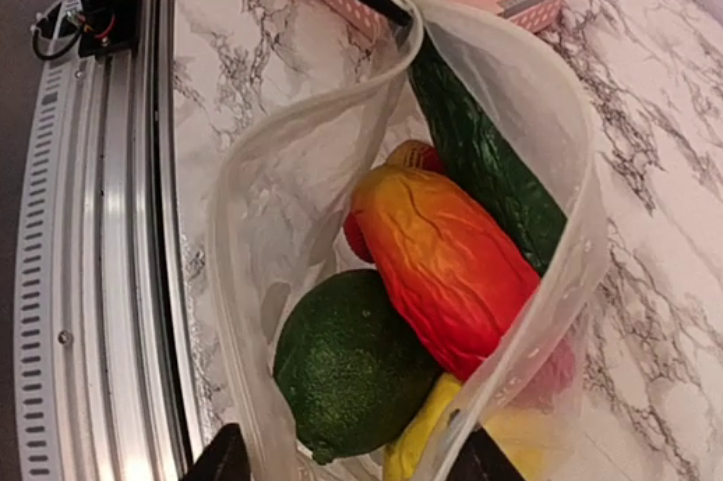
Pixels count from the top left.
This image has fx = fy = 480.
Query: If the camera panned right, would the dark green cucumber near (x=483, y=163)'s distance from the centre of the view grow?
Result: no
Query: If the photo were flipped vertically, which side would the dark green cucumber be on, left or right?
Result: right
